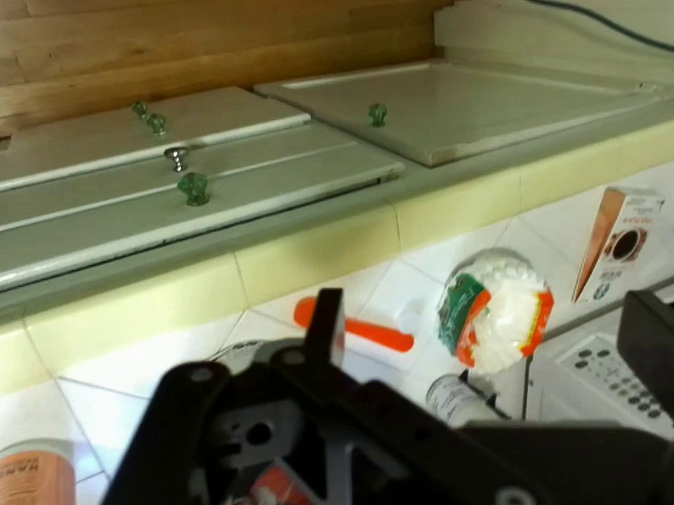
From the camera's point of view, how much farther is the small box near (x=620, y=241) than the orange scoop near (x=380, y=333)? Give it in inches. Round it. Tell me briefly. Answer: Around 5 inches, I think.
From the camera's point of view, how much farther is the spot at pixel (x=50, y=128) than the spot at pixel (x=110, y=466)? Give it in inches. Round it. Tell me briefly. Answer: Around 23 inches, I think.
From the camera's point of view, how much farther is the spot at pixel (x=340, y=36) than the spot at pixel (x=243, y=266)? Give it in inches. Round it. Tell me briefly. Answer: Around 33 inches, I think.
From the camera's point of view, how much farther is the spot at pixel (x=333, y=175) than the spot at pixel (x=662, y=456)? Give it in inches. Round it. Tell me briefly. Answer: Around 20 inches, I think.
